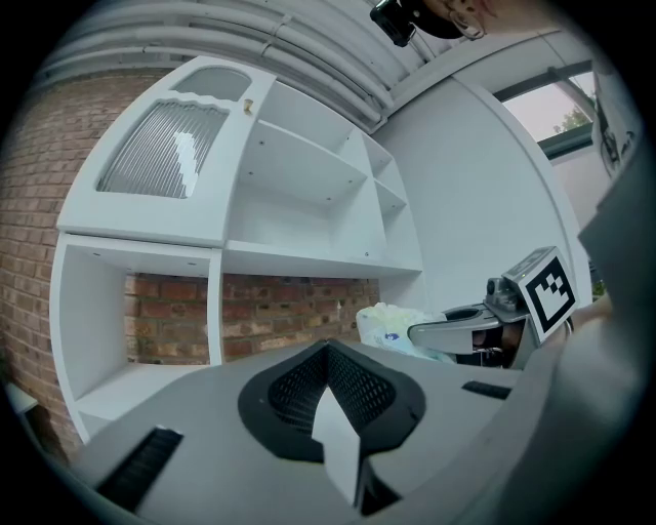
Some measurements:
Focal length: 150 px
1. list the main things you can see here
A white cabinet with open shelves, a brick wall, ceiling pipes, a window, a pale bag-like bundle, a device with a square marker, and the gripper in front.
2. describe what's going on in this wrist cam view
A fisheye view looks past a pale gripper with a dark textured jaw toward a white shelving unit against a brick wall. A second device with a black-and-white square marker is on the right, beside a pale bag-like bundle. Pipes run along the white ceiling, and part of a person shows at the top edge.
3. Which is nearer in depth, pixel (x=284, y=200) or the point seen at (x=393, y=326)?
The point seen at (x=393, y=326).
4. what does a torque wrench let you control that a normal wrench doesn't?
How tightly a fastener is turned
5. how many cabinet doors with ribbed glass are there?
There is one, at the upper left of the white unit.
